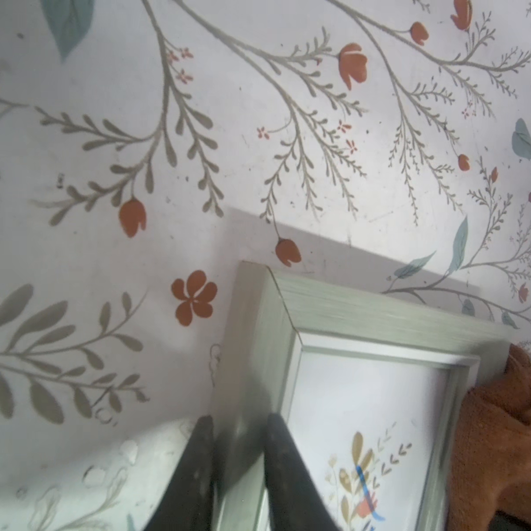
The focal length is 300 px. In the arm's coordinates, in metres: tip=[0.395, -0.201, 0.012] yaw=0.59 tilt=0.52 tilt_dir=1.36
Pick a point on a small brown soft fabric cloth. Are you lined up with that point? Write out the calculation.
Small brown soft fabric cloth: pixel (513, 439)
Where the gripper would land: (237, 414)
Offset right in the image ≈ 0.127 m
Offset up in the image ≈ -0.030 m
Image right, in the arm's axes = (cos(yaw), sin(yaw)) = (cos(0.59), sin(0.59)) = (0.831, 0.556)
Image up, in the arm's axes = (-sin(yaw), cos(yaw)) = (-0.556, 0.831)
Move = offset right · image right + offset up · image up = 0.127 · (0.831, 0.556) + (-0.030) · (-0.556, 0.831) = (0.122, 0.046) m
New position = tip + move = (0.395, -0.201) + (0.122, 0.046) = (0.517, -0.155) m
Distance to move = √(0.122² + 0.046²) = 0.130 m
Lined up (within 0.02 m)? 0.130 ≥ 0.02, so no
